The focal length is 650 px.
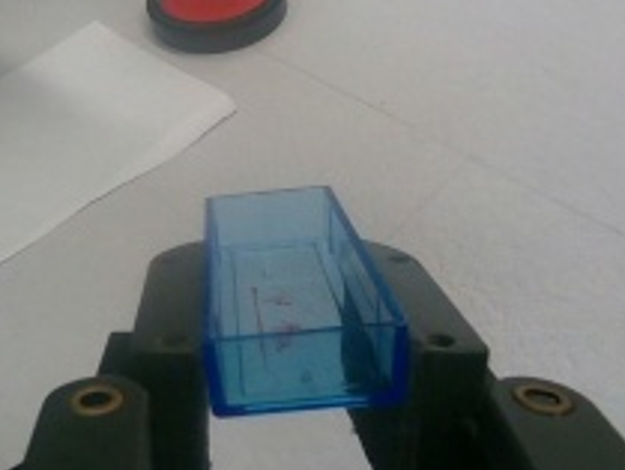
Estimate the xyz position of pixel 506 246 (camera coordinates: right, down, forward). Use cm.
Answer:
(6.4, 0.4, 23.1)

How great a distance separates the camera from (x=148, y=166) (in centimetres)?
26.1

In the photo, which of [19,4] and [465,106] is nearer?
[465,106]

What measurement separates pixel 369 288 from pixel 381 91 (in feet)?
0.682

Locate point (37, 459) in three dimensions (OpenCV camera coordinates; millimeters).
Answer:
(-27, 22, 59)

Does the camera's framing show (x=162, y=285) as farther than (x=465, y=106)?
No

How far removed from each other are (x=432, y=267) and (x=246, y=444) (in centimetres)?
8.6

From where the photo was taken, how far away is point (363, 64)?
0.295m

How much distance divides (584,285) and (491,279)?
0.028 m

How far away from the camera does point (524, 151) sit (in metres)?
0.258

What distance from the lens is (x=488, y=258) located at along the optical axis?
0.228 m

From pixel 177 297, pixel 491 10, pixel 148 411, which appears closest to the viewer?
pixel 148 411

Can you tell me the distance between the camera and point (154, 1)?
0.315 m

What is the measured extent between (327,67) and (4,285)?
16.6 cm

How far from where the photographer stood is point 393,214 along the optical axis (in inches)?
9.47

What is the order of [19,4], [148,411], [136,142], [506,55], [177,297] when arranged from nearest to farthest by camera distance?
[148,411] → [177,297] → [136,142] → [506,55] → [19,4]

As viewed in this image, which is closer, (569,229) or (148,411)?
(148,411)

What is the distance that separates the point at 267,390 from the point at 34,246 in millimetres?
186

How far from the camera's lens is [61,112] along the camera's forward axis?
284 mm

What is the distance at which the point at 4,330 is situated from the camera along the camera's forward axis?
214mm

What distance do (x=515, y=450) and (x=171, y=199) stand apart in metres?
0.201

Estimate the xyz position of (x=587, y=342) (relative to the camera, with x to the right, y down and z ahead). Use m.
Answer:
(0.081, 0.033, 0.207)

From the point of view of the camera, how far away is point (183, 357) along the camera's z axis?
0.248 feet
